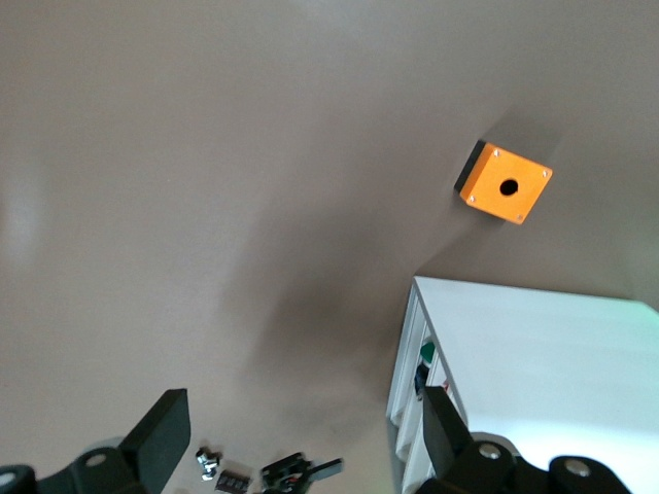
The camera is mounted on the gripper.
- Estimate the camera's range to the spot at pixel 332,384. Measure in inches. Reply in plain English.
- Along the camera's viewing axis, the spot at pixel 332,384 is 27 inches out.
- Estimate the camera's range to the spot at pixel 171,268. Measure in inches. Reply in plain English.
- Along the camera's viewing axis, the spot at pixel 171,268 is 23 inches out.
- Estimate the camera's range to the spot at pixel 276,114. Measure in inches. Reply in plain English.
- Along the camera's viewing axis, the spot at pixel 276,114 is 20 inches out.
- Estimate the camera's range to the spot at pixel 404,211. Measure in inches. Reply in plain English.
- Along the camera's viewing axis, the spot at pixel 404,211 is 22 inches out.
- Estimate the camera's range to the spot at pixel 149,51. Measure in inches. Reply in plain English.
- Along the camera's viewing axis, the spot at pixel 149,51 is 19 inches out.
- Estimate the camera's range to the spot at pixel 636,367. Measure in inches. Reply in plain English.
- Along the camera's viewing axis, the spot at pixel 636,367 is 17 inches out.
